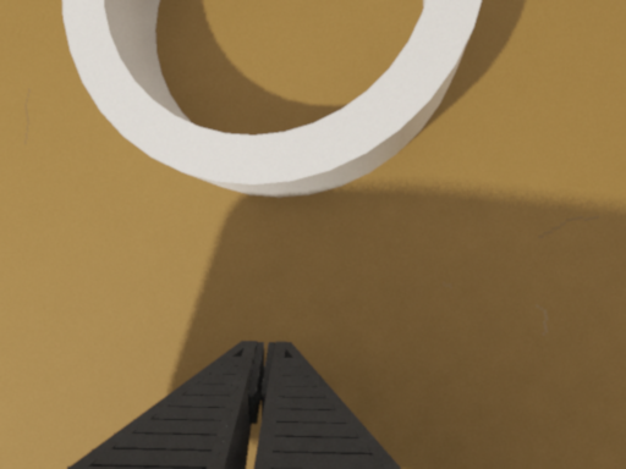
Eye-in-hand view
The 3D distance between pixel 87,275 and pixel 53,441 comes to 5.0 centimetres.
From the viewpoint of this photo, pixel 609,11 is 10.7 centimetres away.
Of pixel 53,441 and pixel 605,258, the one farther from the camera is pixel 53,441.
Between pixel 87,275 and pixel 434,61, the one more in the foreground is pixel 434,61.
